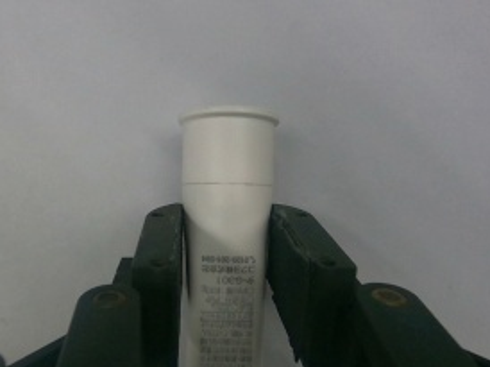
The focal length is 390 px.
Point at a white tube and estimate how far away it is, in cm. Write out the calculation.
Pixel: (228, 133)
Edge pixels: (188, 267), (265, 267)
Span in pixels = 265 - 188 = 77 px
True span: about 1.6 cm
Distance from the camera = focal length * true span / span in pixels = 390 * 1.6 / 77 = 8.1 cm
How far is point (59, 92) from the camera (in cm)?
12.0
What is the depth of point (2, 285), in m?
0.12
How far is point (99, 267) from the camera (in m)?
0.12
